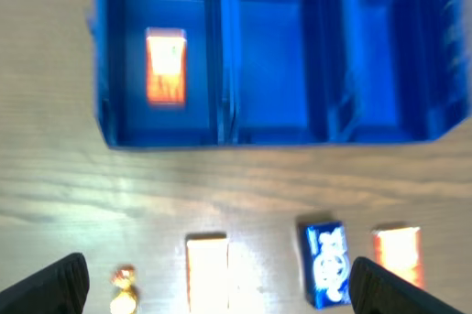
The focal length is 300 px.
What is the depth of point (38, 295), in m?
0.076
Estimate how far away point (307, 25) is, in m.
0.291
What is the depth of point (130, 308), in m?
0.262
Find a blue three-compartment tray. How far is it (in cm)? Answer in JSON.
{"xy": [315, 71], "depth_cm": 28.0}
